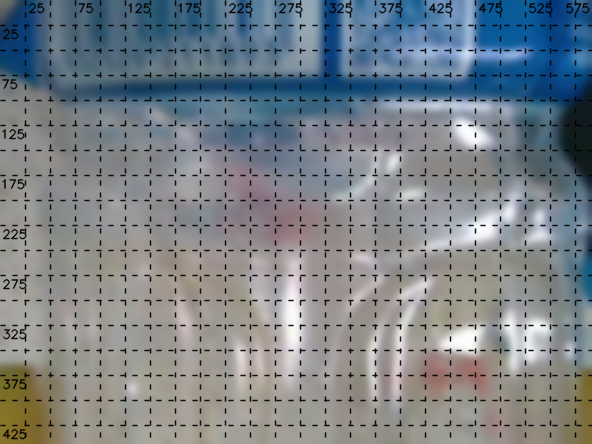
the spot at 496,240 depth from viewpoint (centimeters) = 7.1
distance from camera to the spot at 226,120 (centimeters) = 6.6
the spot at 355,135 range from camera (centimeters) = 6.6
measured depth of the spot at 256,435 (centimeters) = 7.4
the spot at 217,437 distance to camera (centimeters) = 7.4
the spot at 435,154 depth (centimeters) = 6.8
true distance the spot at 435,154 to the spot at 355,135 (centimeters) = 0.8
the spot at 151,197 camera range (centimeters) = 6.8
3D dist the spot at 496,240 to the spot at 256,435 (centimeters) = 3.2
